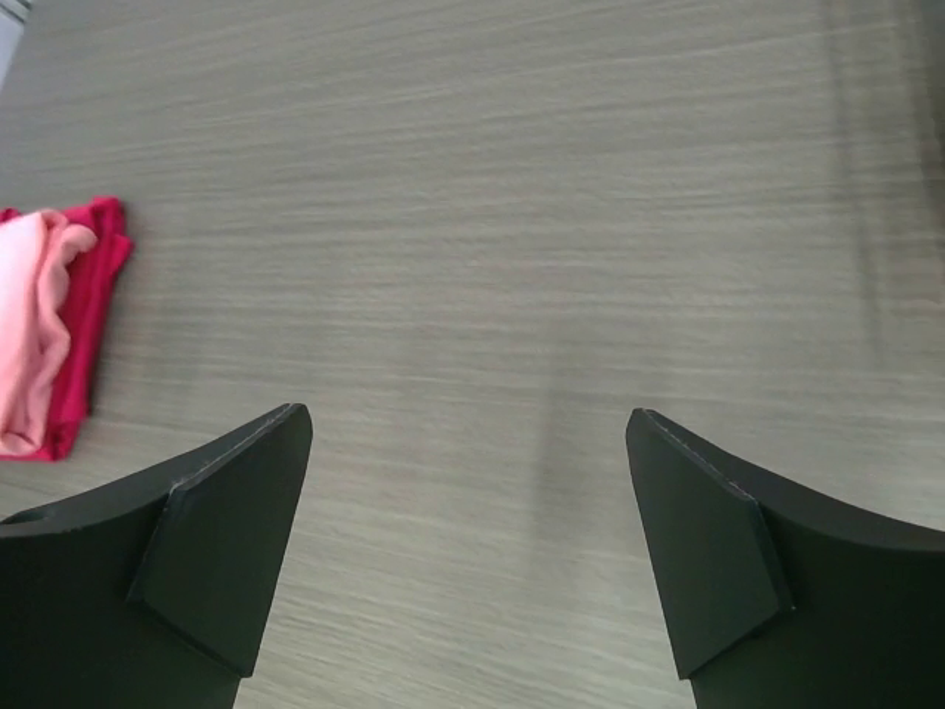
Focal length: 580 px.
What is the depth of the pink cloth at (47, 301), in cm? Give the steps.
Real span ~ 16.2 cm
Opposite edges: (47, 211), (47, 414)
Span in the image = 414 - 211 = 203 px
Distance = focal length * real span / span in the image = 580 * 16.2 / 203 = 46.3 cm
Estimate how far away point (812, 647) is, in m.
0.069
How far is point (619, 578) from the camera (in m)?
0.288
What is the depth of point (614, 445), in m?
0.306
